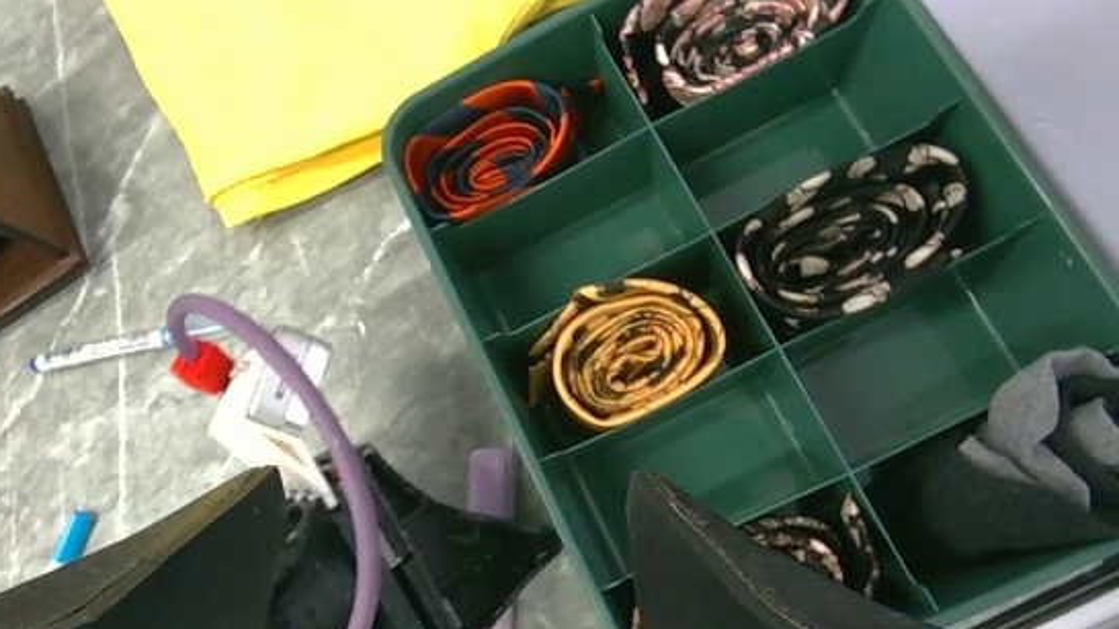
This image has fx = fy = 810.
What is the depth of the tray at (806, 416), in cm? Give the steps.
True size: about 23.8 cm
Edges: (515, 438), (1045, 178)
Size in pixels = sqrt((1045 - 515)^2 + (438 - 178)^2) = 590 px
Distance = focal length * true size / size in pixels = 810 * 23.8 / 590 = 32.7 cm
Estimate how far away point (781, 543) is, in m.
0.335
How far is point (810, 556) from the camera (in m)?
0.332
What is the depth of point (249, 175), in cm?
45.2
